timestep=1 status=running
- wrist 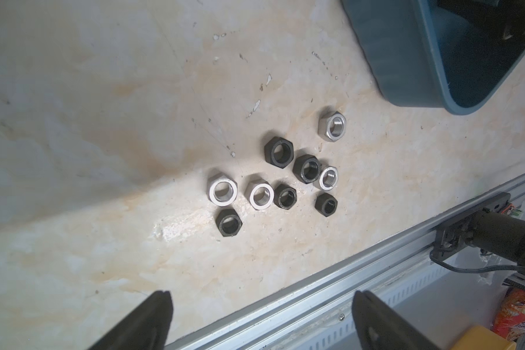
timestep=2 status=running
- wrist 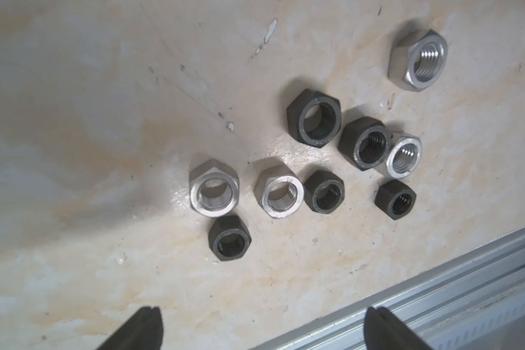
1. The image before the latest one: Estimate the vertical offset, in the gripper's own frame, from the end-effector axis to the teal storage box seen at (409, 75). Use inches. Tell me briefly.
3.6 inches up.
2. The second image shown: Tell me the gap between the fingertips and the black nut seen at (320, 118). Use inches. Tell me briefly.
3.5 inches, roughly.
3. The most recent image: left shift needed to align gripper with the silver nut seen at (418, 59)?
no
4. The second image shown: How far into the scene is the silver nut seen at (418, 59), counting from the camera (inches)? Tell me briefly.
Estimated at 5.0 inches.
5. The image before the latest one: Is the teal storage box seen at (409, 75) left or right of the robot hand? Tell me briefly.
Right, judging by the image.
